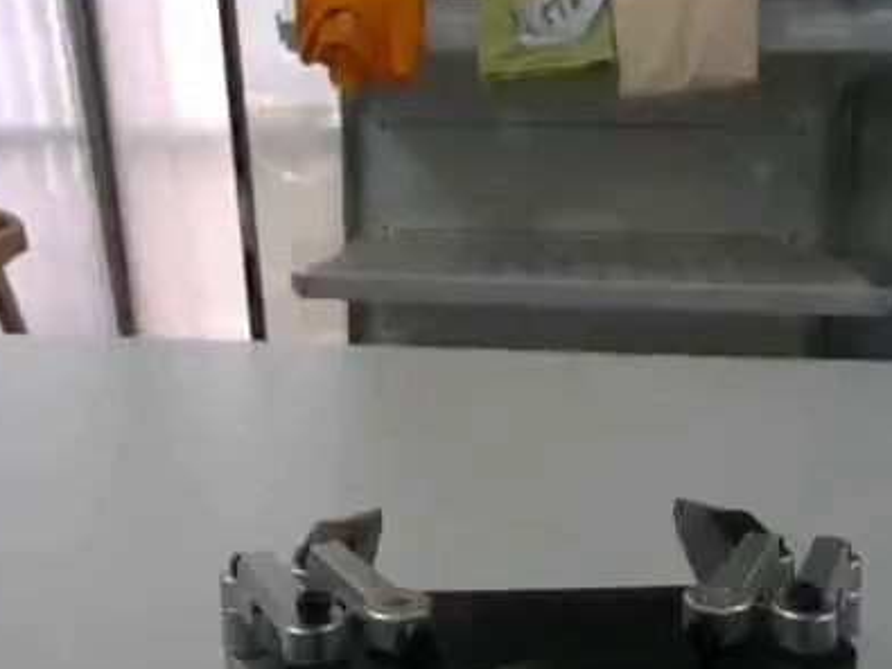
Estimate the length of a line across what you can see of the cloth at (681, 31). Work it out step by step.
Real size ≈ 18.4 cm
Opposite edges: (617, 38), (756, 25)
Size in the image = sqrt((756 - 617)^2 + (38 - 25)^2) = 140 px
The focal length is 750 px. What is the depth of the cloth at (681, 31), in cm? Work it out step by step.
Distance from the camera = focal length * real size / size in the image = 750 * 18.4 / 140 = 98.6 cm
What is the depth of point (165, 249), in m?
1.815
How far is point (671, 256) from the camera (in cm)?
125.8
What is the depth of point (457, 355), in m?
0.585
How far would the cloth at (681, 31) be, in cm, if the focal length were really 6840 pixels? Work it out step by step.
Distance from the camera = focal length * real size / size in the image = 6840 * 18.4 / 140 = 899.0 cm
